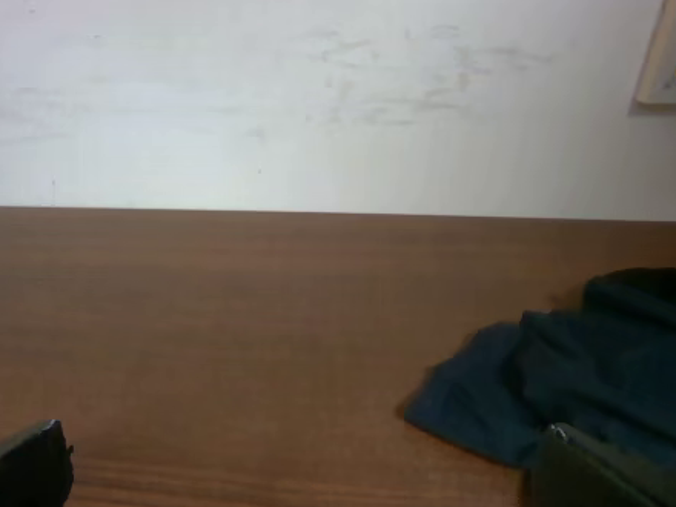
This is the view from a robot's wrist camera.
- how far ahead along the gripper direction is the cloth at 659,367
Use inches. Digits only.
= 7.7
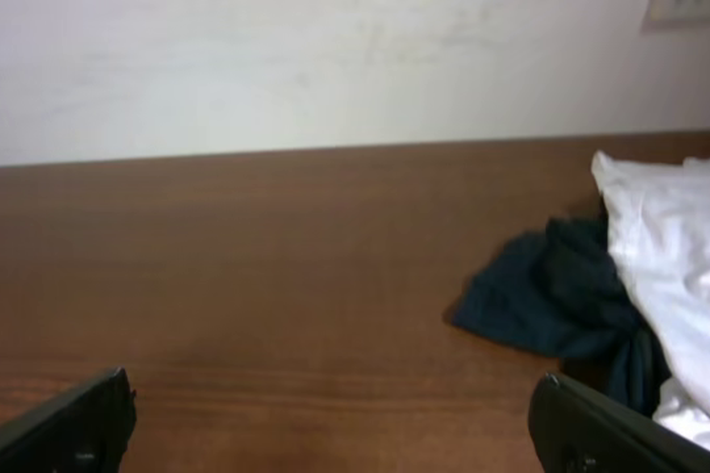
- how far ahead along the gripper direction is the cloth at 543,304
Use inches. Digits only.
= 7.8
